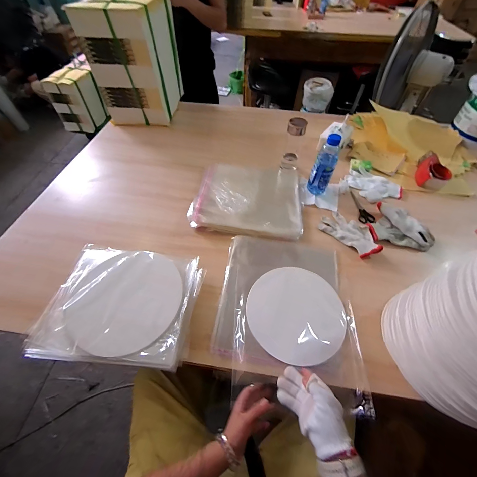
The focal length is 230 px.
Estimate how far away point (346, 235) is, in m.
0.699
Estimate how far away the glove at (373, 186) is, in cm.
84.1
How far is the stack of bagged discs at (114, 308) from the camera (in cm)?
53.5
